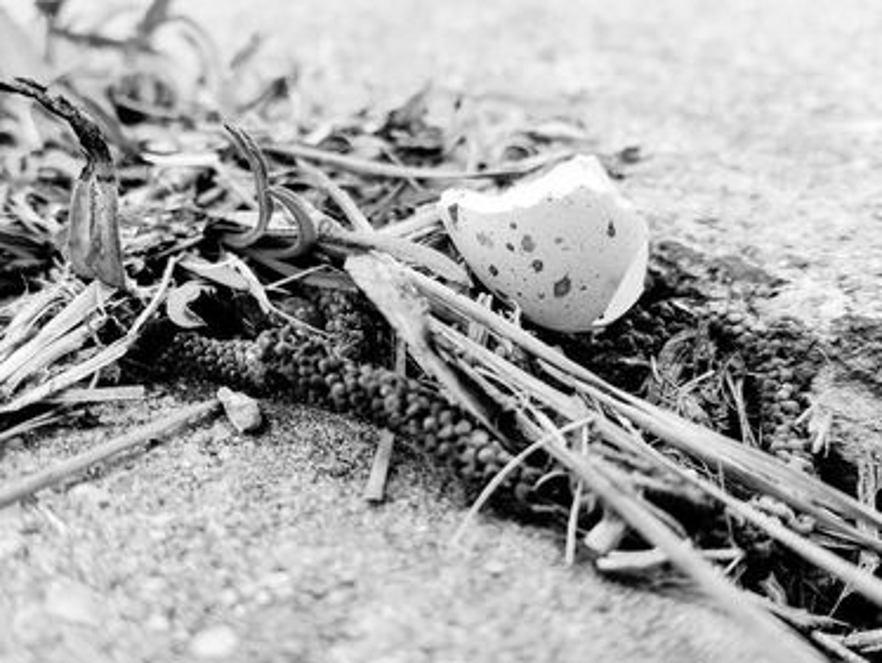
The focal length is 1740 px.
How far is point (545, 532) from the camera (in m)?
0.161
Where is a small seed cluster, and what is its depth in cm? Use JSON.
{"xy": [359, 397], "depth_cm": 16.8}
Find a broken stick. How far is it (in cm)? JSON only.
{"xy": [55, 475], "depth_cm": 16.0}
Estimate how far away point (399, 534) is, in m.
0.160
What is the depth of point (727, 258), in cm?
19.7
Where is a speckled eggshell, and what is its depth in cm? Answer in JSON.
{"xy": [555, 244], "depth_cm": 17.2}
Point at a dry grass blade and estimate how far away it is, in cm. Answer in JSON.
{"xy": [406, 168], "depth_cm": 20.6}
